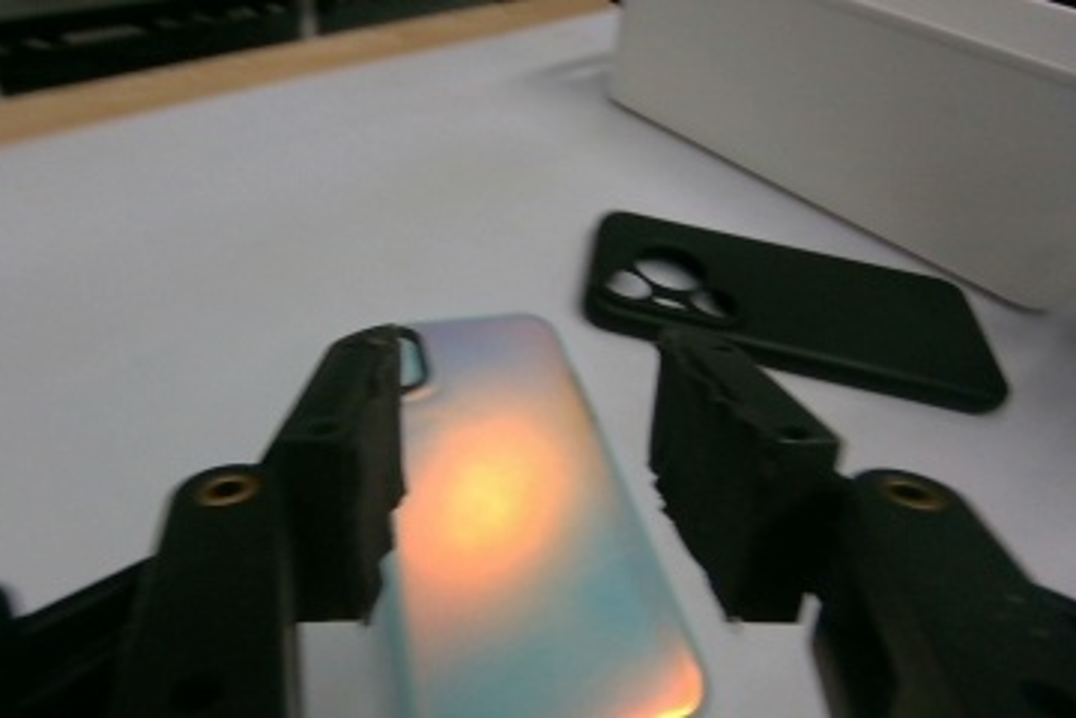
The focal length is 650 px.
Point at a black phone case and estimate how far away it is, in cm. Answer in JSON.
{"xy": [850, 321], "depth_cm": 26.2}
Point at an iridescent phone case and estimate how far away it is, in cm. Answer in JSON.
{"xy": [527, 614], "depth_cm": 17.4}
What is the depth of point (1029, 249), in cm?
27.7
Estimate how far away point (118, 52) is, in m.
1.845
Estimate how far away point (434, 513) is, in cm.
19.2
